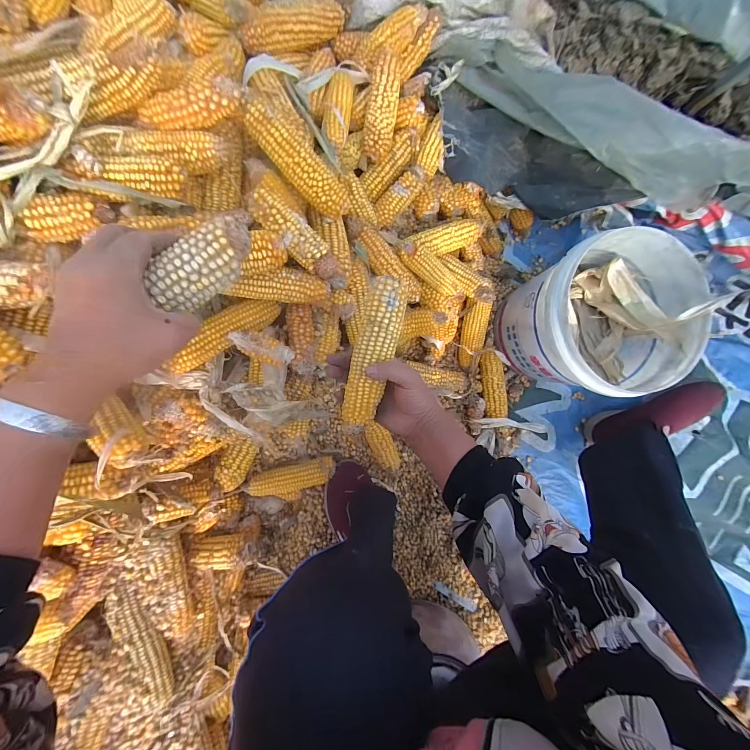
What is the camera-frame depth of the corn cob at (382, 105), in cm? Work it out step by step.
Opposite edges: (390, 49), (373, 163)
True span across the view ~ 19.1 cm
Span in the image = sqrt((390 - 373)**2 + (163 - 49)**2) = 115 px
Focal length ~ 320 px
Depth = focal length * true span / span in the image = 320 * 19.1 / 115 = 53.1 cm
